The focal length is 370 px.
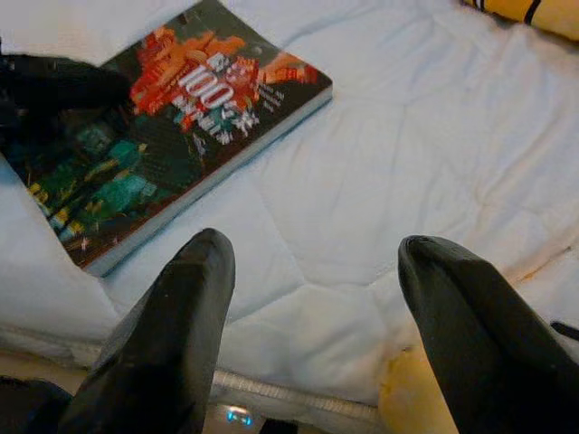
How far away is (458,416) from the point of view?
0.075 m

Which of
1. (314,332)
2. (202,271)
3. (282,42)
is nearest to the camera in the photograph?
(202,271)

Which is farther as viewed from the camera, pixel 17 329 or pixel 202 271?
pixel 17 329

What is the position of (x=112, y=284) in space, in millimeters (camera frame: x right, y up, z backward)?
(-110, -43, -231)

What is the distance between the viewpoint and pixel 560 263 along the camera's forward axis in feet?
0.636

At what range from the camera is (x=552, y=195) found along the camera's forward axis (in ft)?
0.744

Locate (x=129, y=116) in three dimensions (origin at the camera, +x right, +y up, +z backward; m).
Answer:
(-0.108, 0.067, -0.253)

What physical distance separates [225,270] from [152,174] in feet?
0.528

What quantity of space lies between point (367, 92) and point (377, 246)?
11.6 centimetres

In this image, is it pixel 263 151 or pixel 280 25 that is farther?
pixel 280 25

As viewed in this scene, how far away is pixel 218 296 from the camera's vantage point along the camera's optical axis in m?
0.083

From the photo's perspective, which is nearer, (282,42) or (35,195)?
(35,195)

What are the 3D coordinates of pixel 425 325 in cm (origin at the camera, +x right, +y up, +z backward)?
(3.3, -2.6, -8.9)

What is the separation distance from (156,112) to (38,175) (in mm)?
85

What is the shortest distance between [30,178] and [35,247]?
44 millimetres

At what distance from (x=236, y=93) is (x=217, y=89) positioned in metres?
0.014

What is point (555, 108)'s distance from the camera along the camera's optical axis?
0.834 ft

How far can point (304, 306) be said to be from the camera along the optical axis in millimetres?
218

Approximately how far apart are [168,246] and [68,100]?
0.116m

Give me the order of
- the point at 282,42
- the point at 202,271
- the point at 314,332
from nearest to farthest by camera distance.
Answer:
the point at 202,271, the point at 314,332, the point at 282,42

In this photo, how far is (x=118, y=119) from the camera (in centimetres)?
25.2

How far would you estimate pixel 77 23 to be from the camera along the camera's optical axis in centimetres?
30.3

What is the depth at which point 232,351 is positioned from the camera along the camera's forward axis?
0.231m
